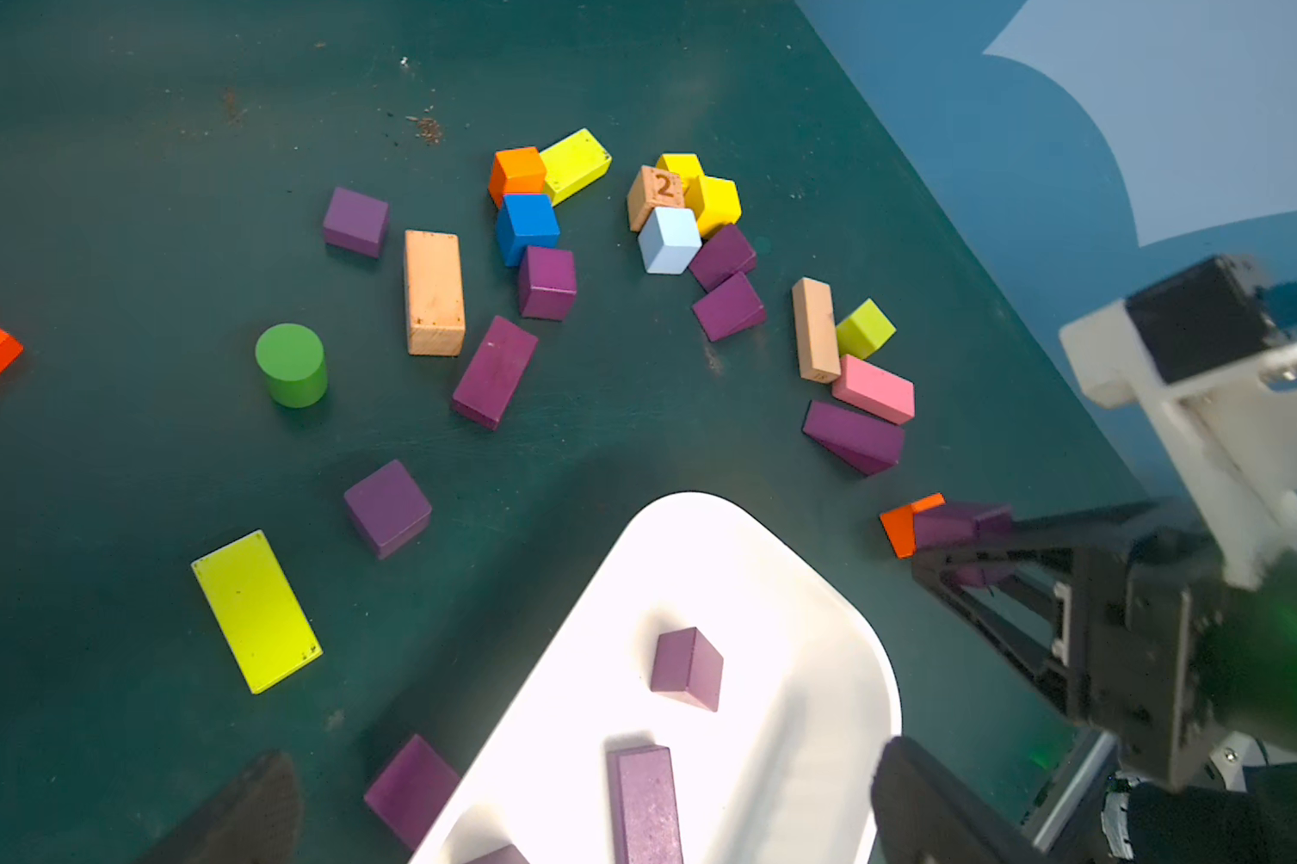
vertically in the picture, does the purple cube at pixel column 391, row 509 go down or up to reach the small dark purple matte brick at pixel column 689, row 664?
down
The small dark purple matte brick at pixel column 689, row 664 stays put; if you carried the purple cube at pixel column 391, row 509 there, would you move it right or left across the image?
right
Is the small dark purple matte brick at pixel column 689, row 664 narrow enough to fit between gripper fingers opened all the way to 20 millimeters?
no
